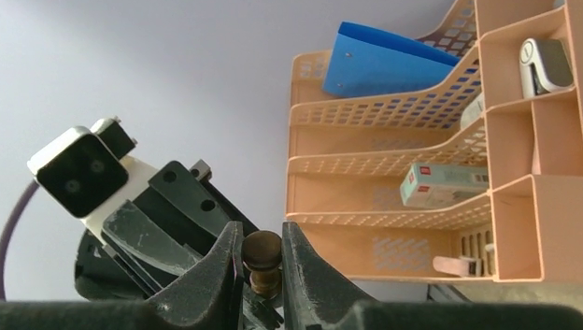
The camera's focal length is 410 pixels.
Input: I want to know how far the point at (125, 155) is from the camera.
A: 25.7 centimetres
B: 11.8 centimetres
Output: A: 25.7 centimetres
Input: What's the distance to the point at (564, 109) from the camera position?
A: 149.7 centimetres
B: 37.4 centimetres
C: 59.4 centimetres
D: 94.3 centimetres
Output: B: 37.4 centimetres
Input: The point at (125, 155) is how far from the point at (513, 9)?
A: 41.5 centimetres
B: 86.1 centimetres
Output: A: 41.5 centimetres
Input: Give the range difference of the point at (18, 85) relative to the point at (313, 279).
A: 33.5 centimetres
B: 59.7 centimetres
Output: B: 59.7 centimetres
Input: How far is the point at (153, 241) from the point at (416, 213)?
A: 70.0 centimetres
B: 37.6 centimetres
Output: B: 37.6 centimetres
Input: What's the as-the-crow-flies distance from the point at (564, 109) to the point at (313, 279)?
A: 37.8 centimetres
B: 22.6 centimetres
Output: A: 37.8 centimetres
Input: is the point at (513, 9) closer than 20 centimetres to the camera
A: Yes
B: No
Output: B: No
Input: Which of the point at (153, 241) and the point at (416, 213) is at the front, depth-wise?
A: the point at (153, 241)
B: the point at (416, 213)
Output: A: the point at (153, 241)
